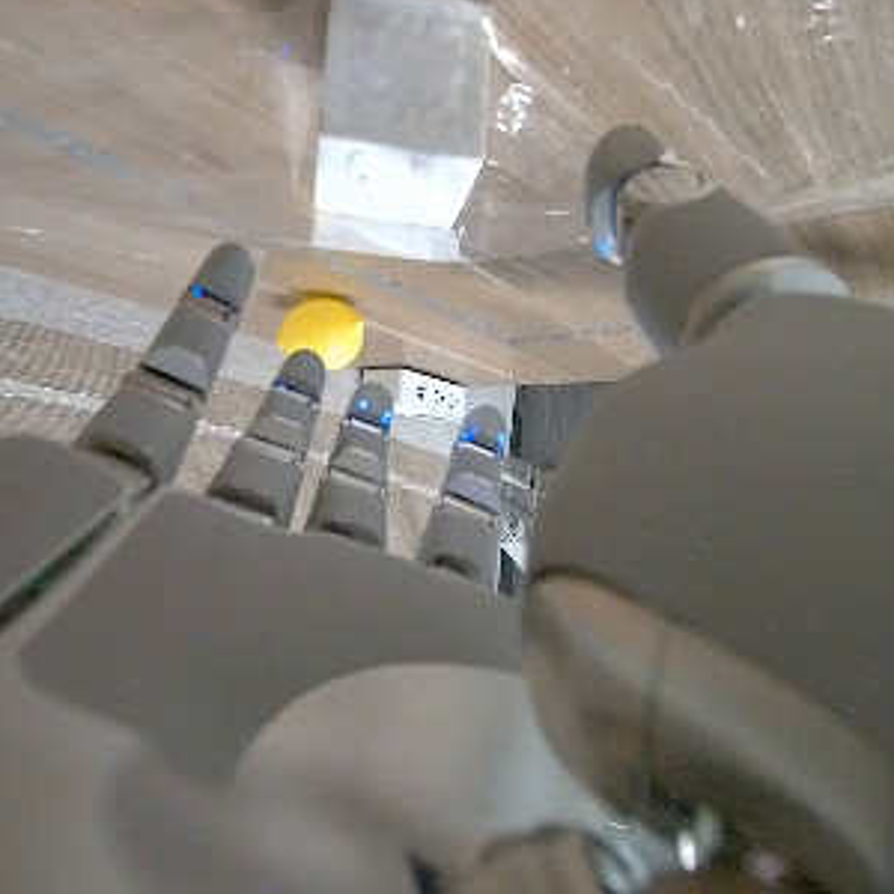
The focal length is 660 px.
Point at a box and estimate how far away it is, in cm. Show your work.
Location: (403, 114)
Edge pixels: (319, 113), (482, 126)
Size in pixels = √((482 - 319)² + (126 - 113)²) = 164 px
Physical size ≈ 5.4 cm
Distance = focal length · physical size / size in pixels = 660 · 5.4 / 164 = 21.7 cm
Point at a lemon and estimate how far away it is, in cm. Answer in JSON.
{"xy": [317, 326], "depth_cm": 54.2}
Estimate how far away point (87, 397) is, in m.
0.603
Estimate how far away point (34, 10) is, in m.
0.229
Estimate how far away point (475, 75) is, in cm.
21.9
